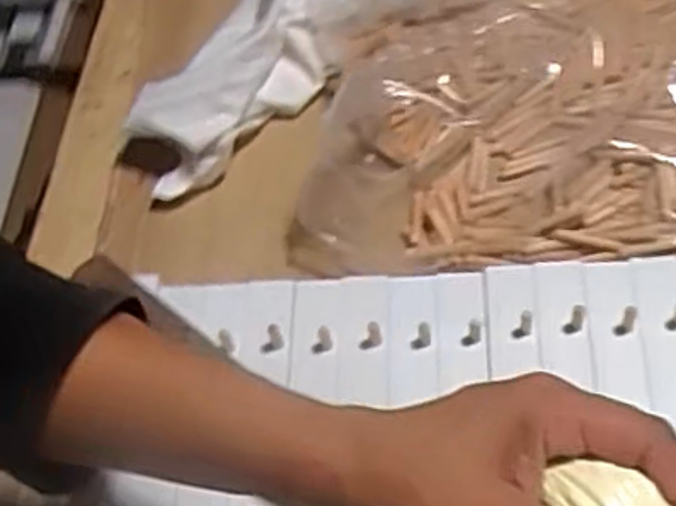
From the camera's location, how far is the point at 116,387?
1.182 feet

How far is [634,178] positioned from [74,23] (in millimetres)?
1351

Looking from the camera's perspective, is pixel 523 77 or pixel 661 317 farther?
pixel 523 77

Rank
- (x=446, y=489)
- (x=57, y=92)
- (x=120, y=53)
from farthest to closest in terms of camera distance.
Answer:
(x=57, y=92) → (x=120, y=53) → (x=446, y=489)

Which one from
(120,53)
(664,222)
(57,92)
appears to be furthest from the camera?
(57,92)

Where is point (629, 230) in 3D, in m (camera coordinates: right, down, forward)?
(0.172, -0.013, 0.571)

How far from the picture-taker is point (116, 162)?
0.657m

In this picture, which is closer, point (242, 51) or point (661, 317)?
point (661, 317)

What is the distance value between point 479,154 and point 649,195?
0.110m

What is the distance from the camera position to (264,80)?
662 mm

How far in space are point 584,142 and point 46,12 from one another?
125.0 cm

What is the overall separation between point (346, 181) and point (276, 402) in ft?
0.857

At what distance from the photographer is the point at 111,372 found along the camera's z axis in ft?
1.189

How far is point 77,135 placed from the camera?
0.673 meters

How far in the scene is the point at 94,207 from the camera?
65.3 cm

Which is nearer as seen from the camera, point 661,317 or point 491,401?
point 491,401

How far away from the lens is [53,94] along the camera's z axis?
66.10 inches

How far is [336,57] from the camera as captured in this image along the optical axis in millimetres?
667

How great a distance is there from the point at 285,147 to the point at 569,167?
18.7 centimetres

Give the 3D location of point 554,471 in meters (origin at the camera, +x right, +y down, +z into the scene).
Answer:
(0.073, 0.073, 0.328)

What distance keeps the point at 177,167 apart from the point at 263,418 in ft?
1.046

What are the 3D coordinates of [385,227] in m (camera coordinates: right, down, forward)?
(0.029, -0.016, 0.594)

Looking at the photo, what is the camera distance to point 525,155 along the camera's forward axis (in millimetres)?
620
